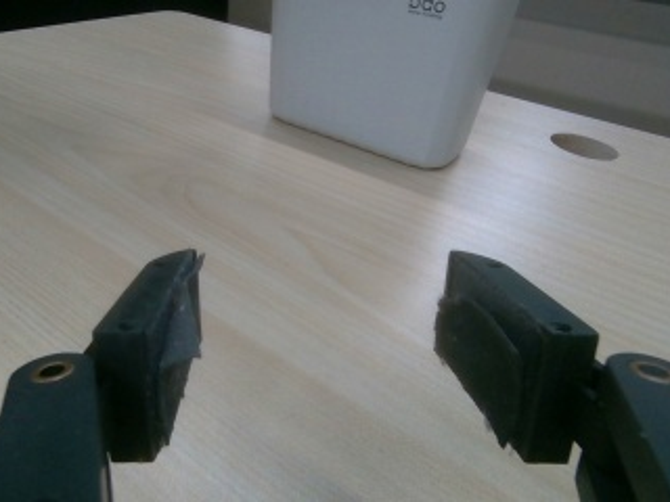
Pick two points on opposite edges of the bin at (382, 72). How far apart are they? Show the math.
Actual span ~ 14.3 cm
Edges: (271, 84), (486, 84)
Apparent span = 486 - 271 = 215 px
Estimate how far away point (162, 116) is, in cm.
33.6
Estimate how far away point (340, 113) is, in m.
0.309
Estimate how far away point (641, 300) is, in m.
0.212
